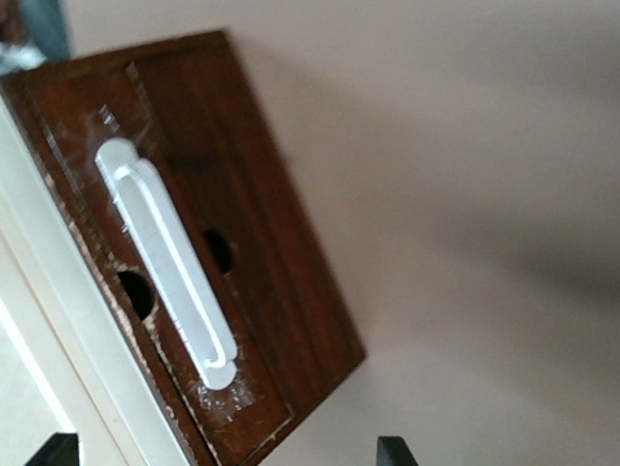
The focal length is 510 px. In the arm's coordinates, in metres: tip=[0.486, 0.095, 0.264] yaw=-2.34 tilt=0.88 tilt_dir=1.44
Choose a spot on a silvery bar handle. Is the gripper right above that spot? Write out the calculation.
Silvery bar handle: pixel (142, 199)
Where the gripper would land: (537, 147)
Error right in the image: about -0.211 m
Error up in the image: about -0.051 m
Image right, in the arm's axes = (cos(yaw), sin(yaw)) = (cos(-2.34), sin(-2.34)) = (-0.696, -0.718)
Image up, in the arm's axes = (-sin(yaw), cos(yaw)) = (0.718, -0.696)
Move = error right * image right + error up * image up = -0.211 * (-0.696, -0.718) + (-0.051) * (0.718, -0.696) = (0.110, 0.187) m
Goal = tip + move = (0.486, 0.095) + (0.110, 0.187) = (0.596, 0.282) m
Length of the move = sqrt(0.110^2 + 0.187^2) = 0.217 m
Lined up (within 0.02 m)? 0.217 >= 0.02, so no
